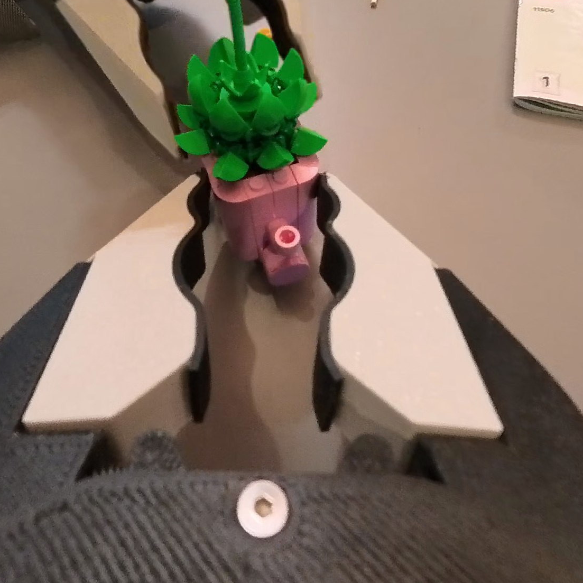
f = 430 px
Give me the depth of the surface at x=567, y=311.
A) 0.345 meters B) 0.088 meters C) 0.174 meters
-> C)
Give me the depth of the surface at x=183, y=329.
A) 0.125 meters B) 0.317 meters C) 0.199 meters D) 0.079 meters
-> D)
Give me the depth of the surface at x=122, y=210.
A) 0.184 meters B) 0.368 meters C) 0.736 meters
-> A)
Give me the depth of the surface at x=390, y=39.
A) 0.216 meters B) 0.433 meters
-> A)
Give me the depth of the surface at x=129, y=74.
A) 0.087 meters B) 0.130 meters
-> B)
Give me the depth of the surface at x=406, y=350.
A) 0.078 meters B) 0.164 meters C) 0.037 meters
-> A)
